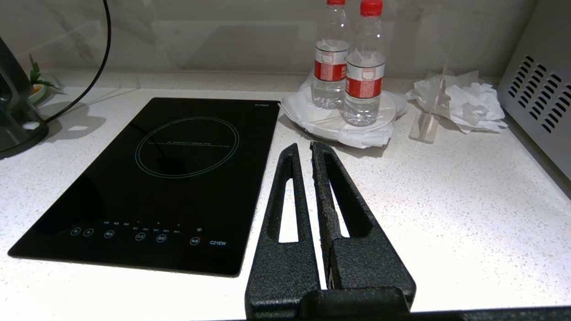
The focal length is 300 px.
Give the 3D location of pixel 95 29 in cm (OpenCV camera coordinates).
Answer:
(-44.1, -30.4, 68.4)

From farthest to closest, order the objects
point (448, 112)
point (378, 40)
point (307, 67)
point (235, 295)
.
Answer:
point (307, 67) → point (448, 112) → point (378, 40) → point (235, 295)

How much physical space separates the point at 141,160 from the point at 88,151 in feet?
0.39

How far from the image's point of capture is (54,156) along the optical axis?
1.783ft

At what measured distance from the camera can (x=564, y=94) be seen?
0.45 m

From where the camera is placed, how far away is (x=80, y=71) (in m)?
0.76

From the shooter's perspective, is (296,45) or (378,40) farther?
(296,45)

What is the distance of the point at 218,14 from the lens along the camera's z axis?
2.082 ft

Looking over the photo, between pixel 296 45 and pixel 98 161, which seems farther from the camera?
pixel 296 45

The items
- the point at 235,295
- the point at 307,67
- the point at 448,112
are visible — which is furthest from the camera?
the point at 307,67

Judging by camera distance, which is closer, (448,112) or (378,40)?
(378,40)

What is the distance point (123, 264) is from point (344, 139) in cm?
37.2

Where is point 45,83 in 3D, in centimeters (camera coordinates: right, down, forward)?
(-59.1, -19.0, 72.6)

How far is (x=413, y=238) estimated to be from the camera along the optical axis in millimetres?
389

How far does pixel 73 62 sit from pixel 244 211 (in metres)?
0.66

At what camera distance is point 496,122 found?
0.57 metres

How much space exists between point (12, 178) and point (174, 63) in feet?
1.29

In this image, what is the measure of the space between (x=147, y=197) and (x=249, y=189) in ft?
0.51

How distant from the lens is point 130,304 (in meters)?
0.33

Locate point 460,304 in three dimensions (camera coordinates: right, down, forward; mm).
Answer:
(191, 158, 321)

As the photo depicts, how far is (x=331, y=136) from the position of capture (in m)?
0.52

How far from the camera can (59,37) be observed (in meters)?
0.71

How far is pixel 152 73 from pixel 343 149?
0.52 metres
